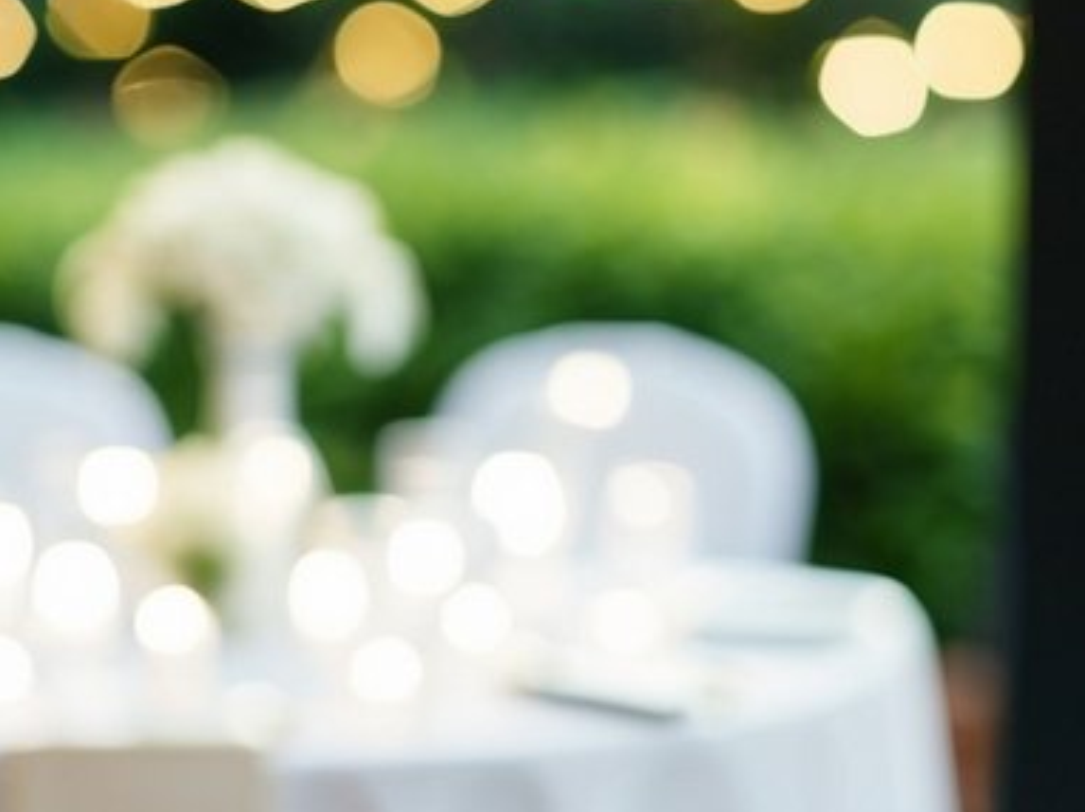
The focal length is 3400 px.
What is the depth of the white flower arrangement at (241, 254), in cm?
365.6
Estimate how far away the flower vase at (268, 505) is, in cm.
349.4
